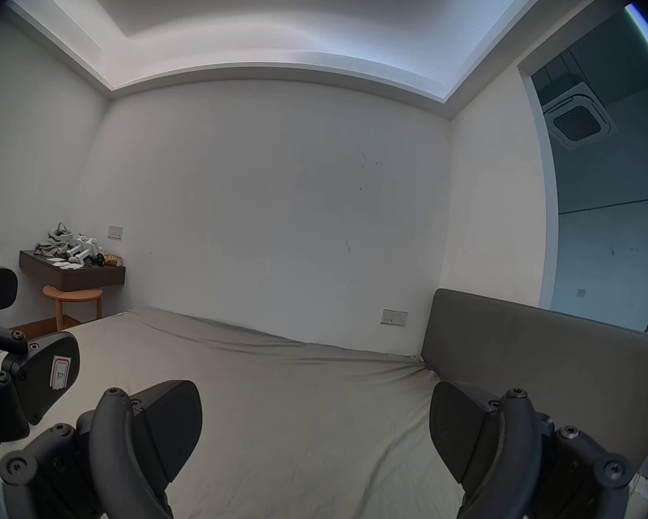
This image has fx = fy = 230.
closer to camera (point [514, 354] vs point [347, 292]): point [514, 354]
range to point [360, 285] (meters): 1.47
point [235, 156] depth estimate (meters): 1.44
